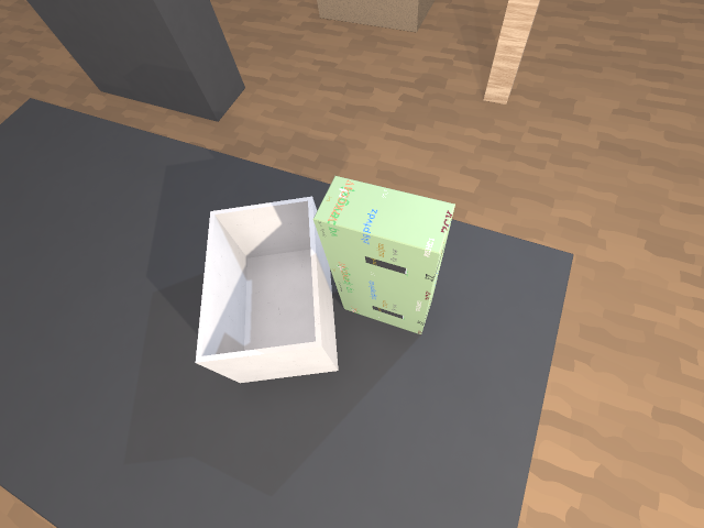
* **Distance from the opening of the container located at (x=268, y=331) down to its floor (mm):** 106
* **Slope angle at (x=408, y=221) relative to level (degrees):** 0
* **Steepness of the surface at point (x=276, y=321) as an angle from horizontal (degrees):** 0
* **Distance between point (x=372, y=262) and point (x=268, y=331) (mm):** 208
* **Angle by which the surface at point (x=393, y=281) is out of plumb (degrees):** 0
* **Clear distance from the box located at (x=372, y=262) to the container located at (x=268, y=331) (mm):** 14
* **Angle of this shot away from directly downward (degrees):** 28
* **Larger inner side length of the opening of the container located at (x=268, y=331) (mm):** 164
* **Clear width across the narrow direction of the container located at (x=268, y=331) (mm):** 109
